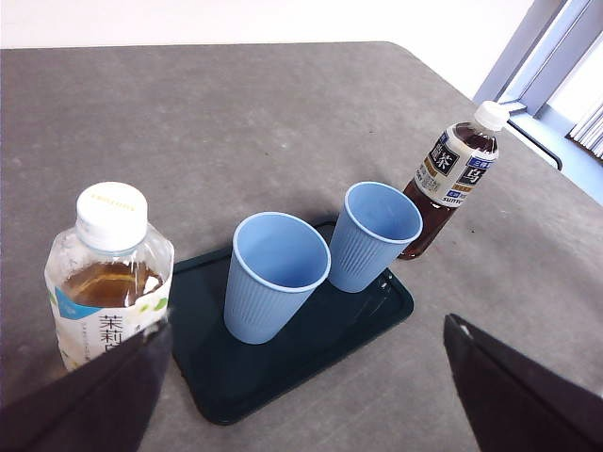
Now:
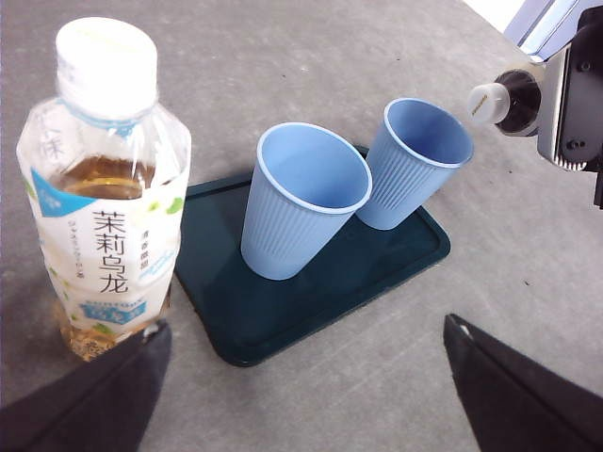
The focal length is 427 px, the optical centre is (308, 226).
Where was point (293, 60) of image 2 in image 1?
[275, 139]
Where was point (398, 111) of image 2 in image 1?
[357, 195]
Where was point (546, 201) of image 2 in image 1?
[507, 257]
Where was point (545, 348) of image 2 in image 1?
hidden
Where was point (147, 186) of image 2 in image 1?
[139, 295]
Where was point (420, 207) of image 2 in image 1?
[386, 269]
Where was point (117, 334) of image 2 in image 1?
hidden
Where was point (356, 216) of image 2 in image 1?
[328, 282]
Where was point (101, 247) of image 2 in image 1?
[104, 338]
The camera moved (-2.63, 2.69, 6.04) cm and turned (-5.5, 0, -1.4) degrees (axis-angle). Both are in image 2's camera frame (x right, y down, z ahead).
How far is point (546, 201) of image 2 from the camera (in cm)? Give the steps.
Same point in image 1: (507, 257)
Lens distortion: small
Without the rotation = (507, 257) rotated by (5.5, 0, 1.4) degrees = (506, 221)
Disparity in x = 506 − 546 = -40 px
Pixels from centre = 506 − 308 = 198 px
Depth = (focal length × move right − pixels from centre × move ahead) / disparity = (427 × (-2.63) − 198 × 6.04) / (-40) = (-1123.01 − 1195.92) / (-40) = -2318.93 / (-40) = 58.0 cm
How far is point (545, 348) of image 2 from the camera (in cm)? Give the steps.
Same point in image 1: hidden, so can't triangulate
Estimated depth ≈ 41.4 cm
